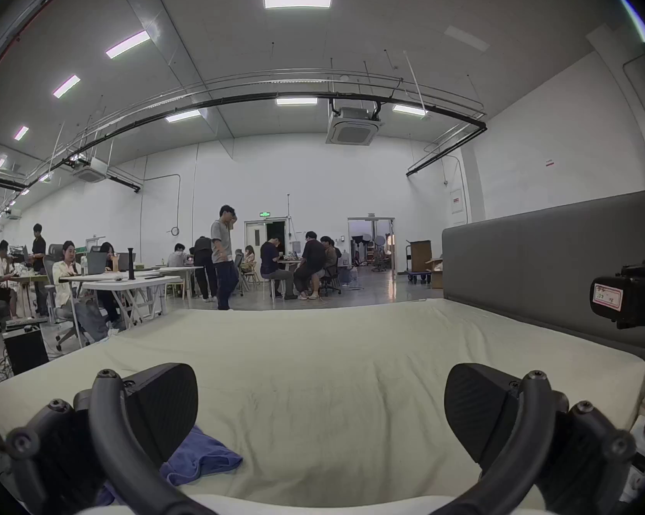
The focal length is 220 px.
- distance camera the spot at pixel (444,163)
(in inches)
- 296.0 in
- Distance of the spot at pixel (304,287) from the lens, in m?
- 4.295 m
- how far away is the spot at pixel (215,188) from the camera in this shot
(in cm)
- 684.6 cm
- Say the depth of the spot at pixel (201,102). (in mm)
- 3012 mm
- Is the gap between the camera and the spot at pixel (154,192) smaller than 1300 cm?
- yes
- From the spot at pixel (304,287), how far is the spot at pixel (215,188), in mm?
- 5159 mm
